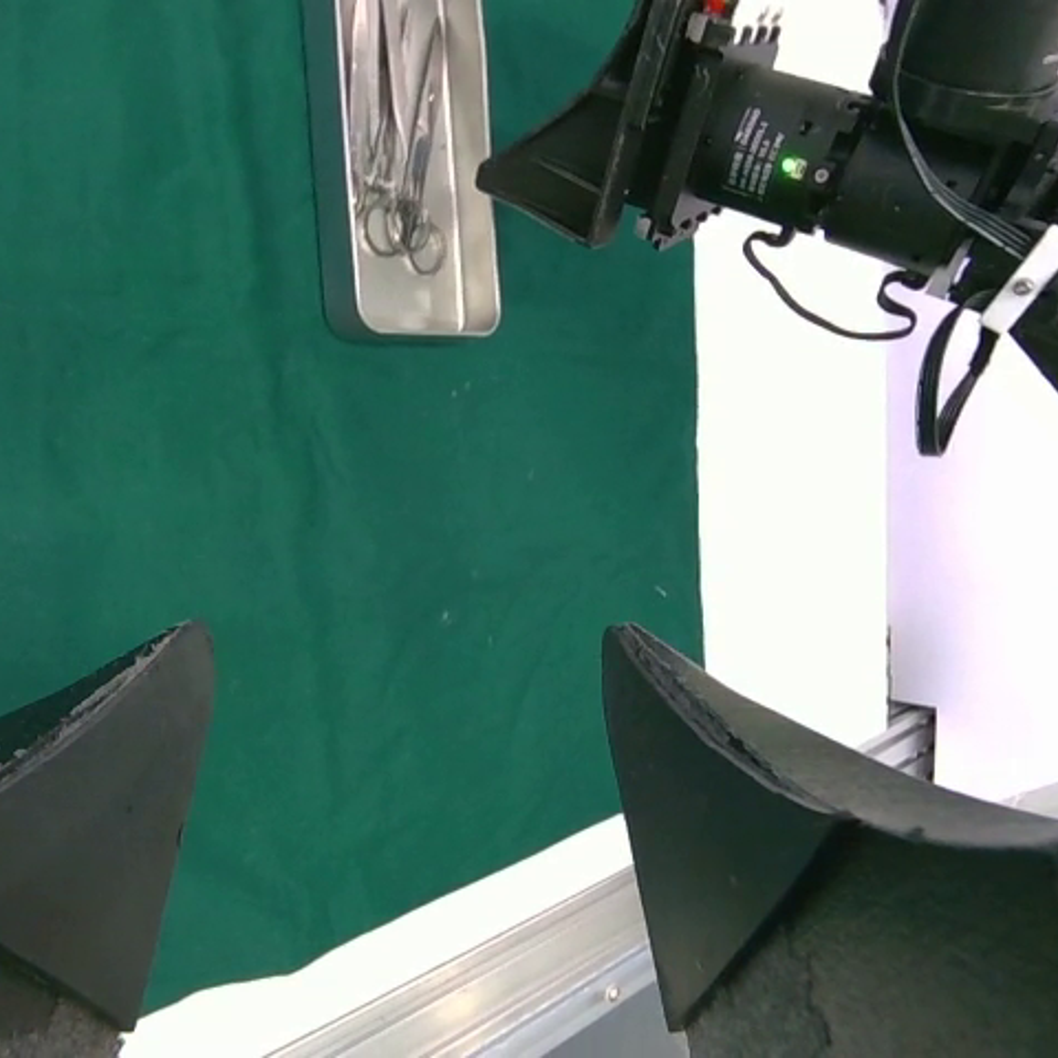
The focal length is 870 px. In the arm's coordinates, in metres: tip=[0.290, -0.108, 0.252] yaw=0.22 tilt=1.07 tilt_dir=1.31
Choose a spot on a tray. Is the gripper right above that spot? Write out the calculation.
Tray: pixel (411, 303)
Spot straight below the gripper: (39, 581)
Error right in the image ≈ 0.175 m
Error up in the image ≈ 0.137 m
Image right, in the arm's axes = (cos(yaw), sin(yaw)) = (cos(0.22), sin(0.22)) = (0.976, 0.218)
Image up, in the arm's axes = (-sin(yaw), cos(yaw)) = (-0.218, 0.976)
Move = error right × image right + error up × image up = 0.175 × (0.976, 0.218) + 0.137 × (-0.218, 0.976) = (0.141, 0.172) m
New position = tip + move = (0.290, -0.108) + (0.141, 0.172) = (0.431, 0.064) m
Length of the move = √(0.141² + 0.172²) = 0.222 m
Lined up (within 0.02 m)? 0.222 ≥ 0.02, so no
